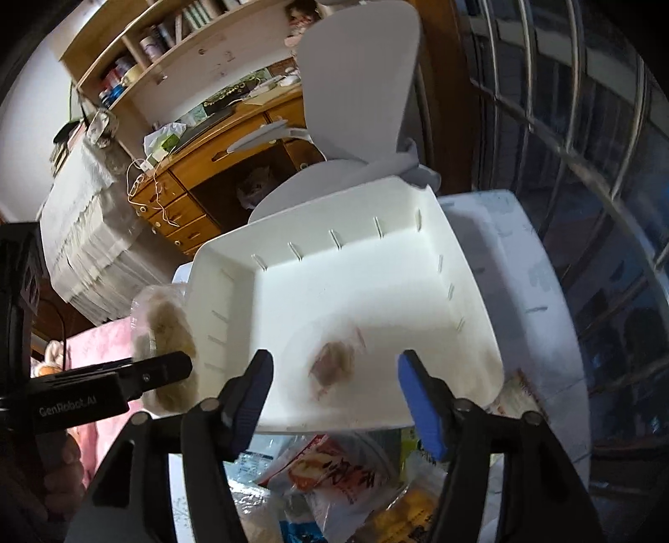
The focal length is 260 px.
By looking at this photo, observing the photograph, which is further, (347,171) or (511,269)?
(347,171)

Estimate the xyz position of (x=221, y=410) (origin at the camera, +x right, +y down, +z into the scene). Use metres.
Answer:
(-0.038, 0.041, 0.071)

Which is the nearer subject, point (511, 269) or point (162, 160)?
point (511, 269)

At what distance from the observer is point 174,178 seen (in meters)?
0.88

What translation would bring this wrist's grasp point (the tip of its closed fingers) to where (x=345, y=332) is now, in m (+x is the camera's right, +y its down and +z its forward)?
(0.011, 0.016, 0.163)

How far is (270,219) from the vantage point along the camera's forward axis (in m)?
0.31

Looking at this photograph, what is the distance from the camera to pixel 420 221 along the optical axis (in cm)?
31.5

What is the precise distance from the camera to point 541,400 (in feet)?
0.59

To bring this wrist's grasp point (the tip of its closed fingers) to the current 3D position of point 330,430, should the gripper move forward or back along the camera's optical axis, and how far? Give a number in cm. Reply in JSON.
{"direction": "forward", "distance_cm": 3.4}

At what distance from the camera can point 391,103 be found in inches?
16.64

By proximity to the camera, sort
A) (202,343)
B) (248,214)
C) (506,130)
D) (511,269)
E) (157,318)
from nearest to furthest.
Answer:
(157,318), (511,269), (202,343), (506,130), (248,214)

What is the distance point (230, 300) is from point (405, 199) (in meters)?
0.29

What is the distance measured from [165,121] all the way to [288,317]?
1.56m

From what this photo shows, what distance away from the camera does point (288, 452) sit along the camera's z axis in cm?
20.5

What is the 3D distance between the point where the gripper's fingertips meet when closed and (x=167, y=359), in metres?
0.10

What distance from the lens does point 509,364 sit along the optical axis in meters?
0.21

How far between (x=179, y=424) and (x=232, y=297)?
0.33m

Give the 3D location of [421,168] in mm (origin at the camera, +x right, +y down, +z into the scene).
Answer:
(183, -253, 480)

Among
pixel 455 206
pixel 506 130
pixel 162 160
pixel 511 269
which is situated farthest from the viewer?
pixel 162 160

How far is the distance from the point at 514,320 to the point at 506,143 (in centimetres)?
45.7

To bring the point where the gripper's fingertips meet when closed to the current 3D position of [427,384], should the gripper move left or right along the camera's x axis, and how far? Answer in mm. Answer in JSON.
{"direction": "right", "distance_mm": 33}

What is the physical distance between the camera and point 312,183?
2.590 ft

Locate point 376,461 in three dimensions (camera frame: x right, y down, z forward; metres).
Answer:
(0.038, 0.158, 0.190)

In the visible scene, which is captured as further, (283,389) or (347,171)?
(347,171)

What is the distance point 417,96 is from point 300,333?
758 mm

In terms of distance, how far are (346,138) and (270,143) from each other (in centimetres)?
38.8

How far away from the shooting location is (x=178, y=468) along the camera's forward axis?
0.854ft
